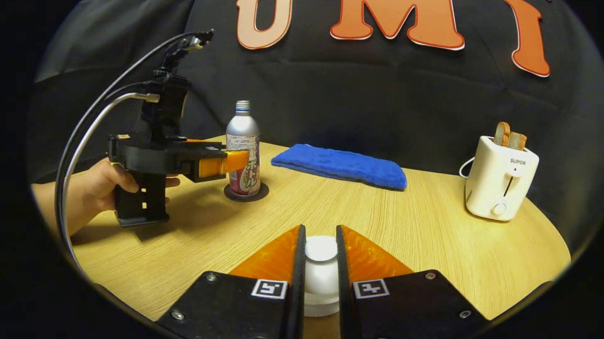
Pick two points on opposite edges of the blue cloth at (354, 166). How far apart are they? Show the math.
Physical span ≈ 37.9 cm
Opposite edges: (280, 153), (405, 176)
Span in the image = √((405 − 280)² + (176 − 153)²) = 127 px
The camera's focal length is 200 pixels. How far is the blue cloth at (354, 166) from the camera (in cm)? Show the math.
Depth = focal length × physical span ÷ span in the image = 200 × 37.9 ÷ 127 = 59.7 cm
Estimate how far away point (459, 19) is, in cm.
34.2
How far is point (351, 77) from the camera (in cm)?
57.1
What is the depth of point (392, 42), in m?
0.476
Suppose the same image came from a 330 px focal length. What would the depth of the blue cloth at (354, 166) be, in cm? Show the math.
Depth = focal length × physical span ÷ span in the image = 330 × 37.9 ÷ 127 = 98.5 cm
